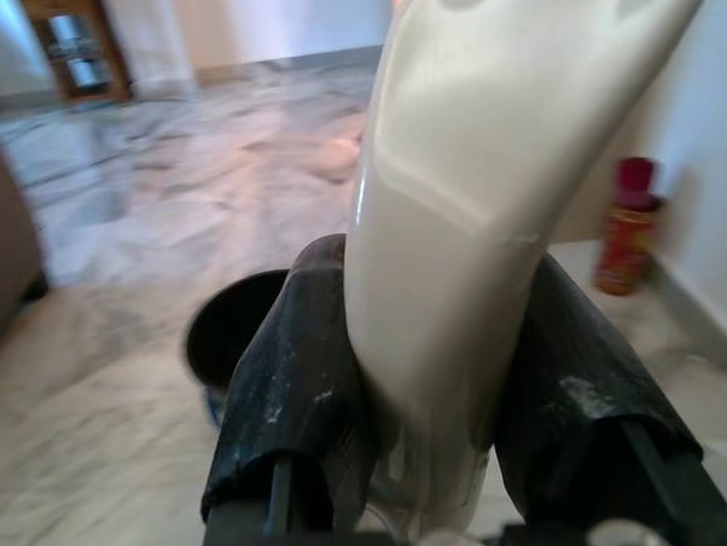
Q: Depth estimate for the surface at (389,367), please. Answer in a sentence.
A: The camera sees the surface at (389,367) at a depth of 6.2 centimetres.
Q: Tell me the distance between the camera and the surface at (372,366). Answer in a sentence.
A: The estimated depth of the surface at (372,366) from the camera is 6.3 centimetres.
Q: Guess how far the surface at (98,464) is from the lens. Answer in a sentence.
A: In this image, the depth of the surface at (98,464) is roughly 95.5 centimetres.
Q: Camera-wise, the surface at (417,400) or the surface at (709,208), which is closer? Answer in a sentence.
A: In the depth comparison of the surface at (417,400) and the surface at (709,208), the closer one is the surface at (417,400).
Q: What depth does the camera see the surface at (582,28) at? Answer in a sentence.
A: In this image, the depth of the surface at (582,28) is roughly 6.4 centimetres.
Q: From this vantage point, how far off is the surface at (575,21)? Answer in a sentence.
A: The camera is separated from the surface at (575,21) by 6.4 centimetres.
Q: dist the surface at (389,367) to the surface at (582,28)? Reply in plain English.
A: Straight-line distance, the surface at (389,367) to the surface at (582,28): 5.1 centimetres.
